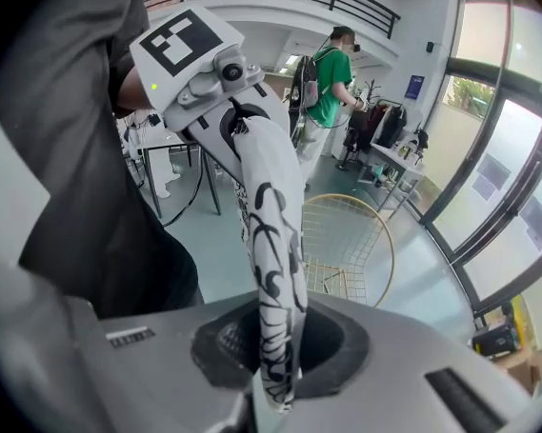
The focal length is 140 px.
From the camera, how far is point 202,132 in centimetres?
12.0

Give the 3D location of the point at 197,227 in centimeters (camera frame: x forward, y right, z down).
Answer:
(122.8, -66.2, 10.1)

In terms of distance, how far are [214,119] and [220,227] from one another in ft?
3.956

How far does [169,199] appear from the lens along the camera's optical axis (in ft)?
4.918

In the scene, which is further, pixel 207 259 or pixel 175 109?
pixel 207 259

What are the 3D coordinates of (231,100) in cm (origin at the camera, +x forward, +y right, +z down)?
(11.8, -4.0, -11.5)

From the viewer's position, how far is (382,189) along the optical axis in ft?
6.001

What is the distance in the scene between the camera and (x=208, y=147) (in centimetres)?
12.6

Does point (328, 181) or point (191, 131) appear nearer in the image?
point (191, 131)

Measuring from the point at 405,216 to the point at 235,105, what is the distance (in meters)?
2.528

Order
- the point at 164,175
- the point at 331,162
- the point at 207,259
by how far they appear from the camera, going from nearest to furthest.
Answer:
the point at 207,259, the point at 164,175, the point at 331,162

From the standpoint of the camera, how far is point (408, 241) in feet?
4.260

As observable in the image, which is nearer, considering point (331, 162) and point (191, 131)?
point (191, 131)

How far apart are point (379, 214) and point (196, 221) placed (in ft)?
7.064

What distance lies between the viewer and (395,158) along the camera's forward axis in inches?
46.29

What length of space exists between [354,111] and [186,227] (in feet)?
9.524

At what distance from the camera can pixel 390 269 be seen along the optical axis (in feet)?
3.393

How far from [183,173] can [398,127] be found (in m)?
3.283

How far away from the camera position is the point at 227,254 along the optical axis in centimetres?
105.8

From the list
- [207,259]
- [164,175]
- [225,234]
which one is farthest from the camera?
[164,175]

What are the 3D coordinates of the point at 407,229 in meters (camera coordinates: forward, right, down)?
(1.436, 1.790, 0.171)

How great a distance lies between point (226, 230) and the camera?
4.007ft

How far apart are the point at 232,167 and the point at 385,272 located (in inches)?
58.21
